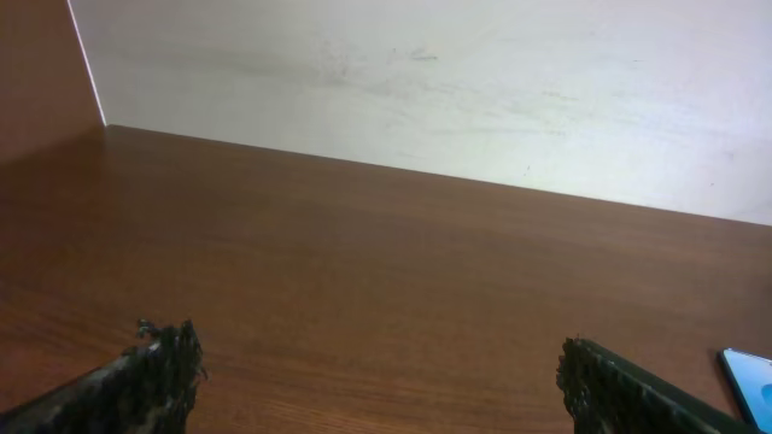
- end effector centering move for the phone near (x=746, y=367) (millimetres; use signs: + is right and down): [304, 185]
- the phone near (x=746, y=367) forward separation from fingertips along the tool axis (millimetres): 169
